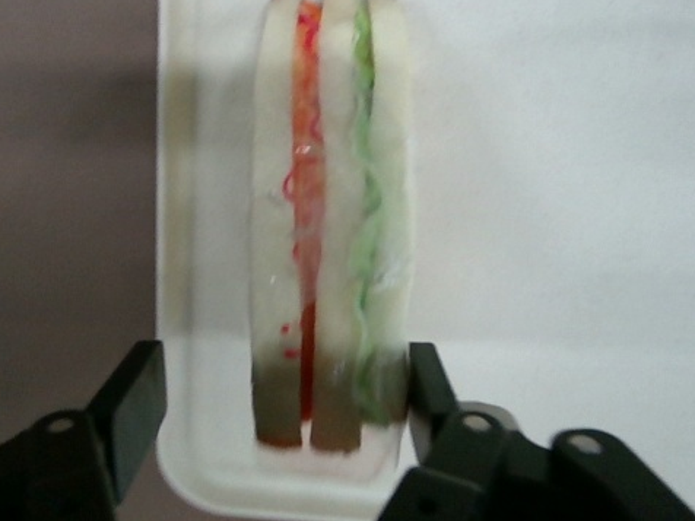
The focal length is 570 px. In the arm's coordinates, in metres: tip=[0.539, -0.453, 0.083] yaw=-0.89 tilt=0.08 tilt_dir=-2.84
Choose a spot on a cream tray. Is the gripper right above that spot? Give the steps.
Cream tray: at (590, 187)
Going straight down, the gripper lands at: (288, 361)
Error right in the image ≈ 0.116 m
Error up in the image ≈ 0.031 m
Image right, in the arm's axes = (cos(yaw), sin(yaw)) = (cos(-0.89), sin(-0.89)) = (0.629, -0.777)
Image up, in the arm's axes = (-sin(yaw), cos(yaw)) = (0.777, 0.629)
Move = error right × image right + error up × image up = 0.116 × (0.629, -0.777) + 0.031 × (0.777, 0.629) = (0.097, -0.071) m
Goal = tip + move = (0.539, -0.453) + (0.097, -0.071) = (0.636, -0.524) m
Distance to move = √(0.097² + (-0.071)²) = 0.120 m
Lined up (within 0.02 m)? 0.120 ≥ 0.02, so no
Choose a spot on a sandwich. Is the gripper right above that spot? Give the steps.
Sandwich: at (327, 216)
Going straight down, the gripper lands at: (288, 361)
Error right in the image ≈ 0.013 m
Error up in the image ≈ 0.049 m
Image right, in the arm's axes = (cos(yaw), sin(yaw)) = (cos(-0.89), sin(-0.89)) = (0.629, -0.777)
Image up, in the arm's axes = (-sin(yaw), cos(yaw)) = (0.777, 0.629)
Move = error right × image right + error up × image up = 0.013 × (0.629, -0.777) + 0.049 × (0.777, 0.629) = (0.046, 0.021) m
Goal = tip + move = (0.539, -0.453) + (0.046, 0.021) = (0.585, -0.432) m
Distance to move = √(0.046² + 0.021²) = 0.051 m
Lined up (within 0.02 m)? 0.051 ≥ 0.02, so no
